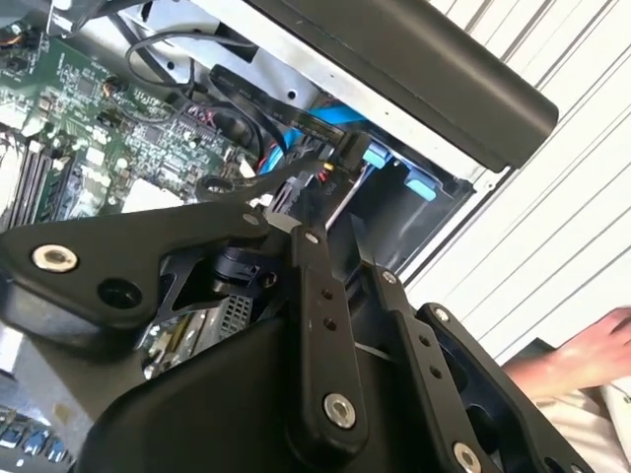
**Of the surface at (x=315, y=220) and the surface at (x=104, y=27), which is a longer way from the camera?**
surface at (x=104, y=27)

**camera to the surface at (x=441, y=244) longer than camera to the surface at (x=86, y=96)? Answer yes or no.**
no

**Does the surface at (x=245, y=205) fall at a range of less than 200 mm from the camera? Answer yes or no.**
yes

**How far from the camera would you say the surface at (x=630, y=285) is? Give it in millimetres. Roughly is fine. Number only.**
527

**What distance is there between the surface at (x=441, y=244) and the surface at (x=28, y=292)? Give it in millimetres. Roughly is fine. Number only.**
182

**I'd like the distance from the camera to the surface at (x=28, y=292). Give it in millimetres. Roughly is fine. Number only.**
61

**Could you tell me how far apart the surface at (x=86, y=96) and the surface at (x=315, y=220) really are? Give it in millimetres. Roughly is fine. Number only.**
273

